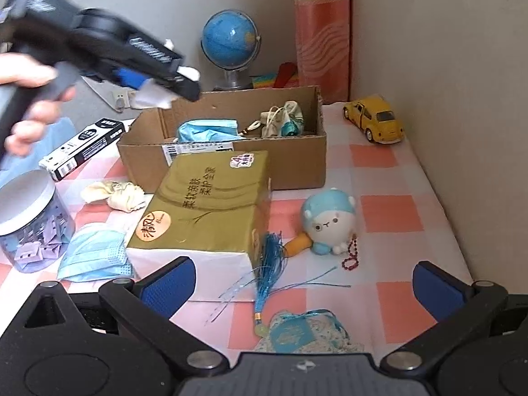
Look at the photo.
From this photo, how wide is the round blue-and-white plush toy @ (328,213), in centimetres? 4.4 cm
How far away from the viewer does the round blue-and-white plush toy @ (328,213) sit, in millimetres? 271 mm
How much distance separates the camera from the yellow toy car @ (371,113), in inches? 17.3 in
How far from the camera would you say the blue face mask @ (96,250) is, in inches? 9.8 in
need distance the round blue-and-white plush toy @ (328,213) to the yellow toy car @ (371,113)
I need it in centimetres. 21.6 cm
